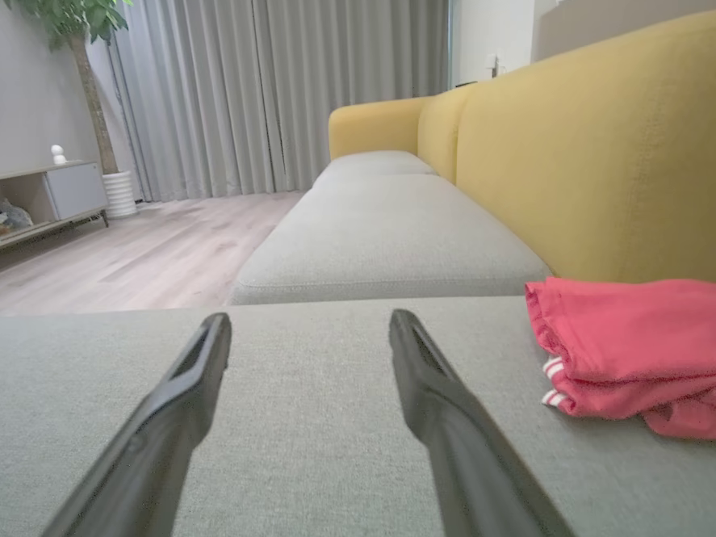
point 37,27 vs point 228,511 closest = point 228,511
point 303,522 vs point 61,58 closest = point 303,522
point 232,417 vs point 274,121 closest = point 232,417
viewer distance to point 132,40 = 3.30m
